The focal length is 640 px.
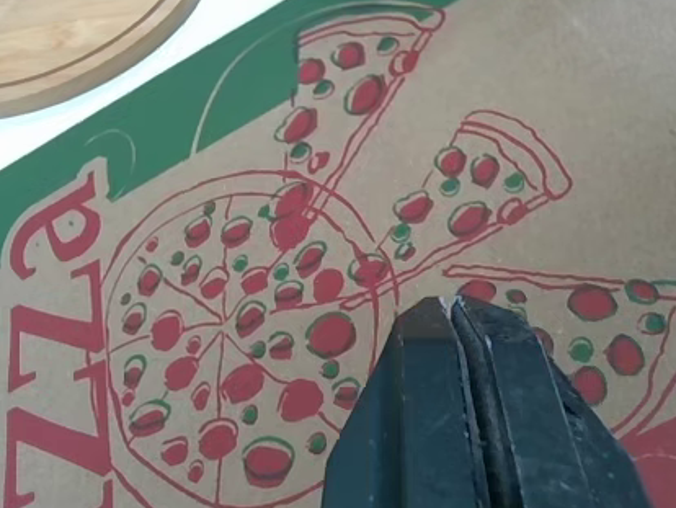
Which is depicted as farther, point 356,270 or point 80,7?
point 80,7

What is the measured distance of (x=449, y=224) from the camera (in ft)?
0.45

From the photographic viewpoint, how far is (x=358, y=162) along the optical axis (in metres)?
0.16

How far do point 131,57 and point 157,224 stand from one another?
0.10 metres

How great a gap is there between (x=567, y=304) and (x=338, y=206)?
6.1 centimetres

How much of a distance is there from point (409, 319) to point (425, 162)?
0.07 metres

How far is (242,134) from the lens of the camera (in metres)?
0.18

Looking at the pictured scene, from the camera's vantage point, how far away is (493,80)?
0.492ft

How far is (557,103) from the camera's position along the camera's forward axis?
5.44 inches

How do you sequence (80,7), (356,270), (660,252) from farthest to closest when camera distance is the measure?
(80,7), (356,270), (660,252)

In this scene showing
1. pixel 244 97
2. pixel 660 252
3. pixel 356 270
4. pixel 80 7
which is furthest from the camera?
pixel 80 7

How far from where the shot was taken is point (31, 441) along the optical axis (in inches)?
6.41

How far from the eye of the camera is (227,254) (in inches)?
6.44

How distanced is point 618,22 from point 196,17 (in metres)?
0.16

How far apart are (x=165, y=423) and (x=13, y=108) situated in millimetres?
171

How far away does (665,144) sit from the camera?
0.397 ft

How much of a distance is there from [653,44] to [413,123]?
5.6 centimetres

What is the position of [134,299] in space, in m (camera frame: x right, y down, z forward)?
(-0.052, 0.012, 0.171)

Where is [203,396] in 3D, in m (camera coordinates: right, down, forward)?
(-0.030, 0.031, 0.145)

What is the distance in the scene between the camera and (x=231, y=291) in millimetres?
157

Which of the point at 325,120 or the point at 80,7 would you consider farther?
the point at 80,7

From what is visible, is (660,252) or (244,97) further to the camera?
(244,97)

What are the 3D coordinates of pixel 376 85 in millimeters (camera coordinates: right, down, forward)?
(10, -44, 168)
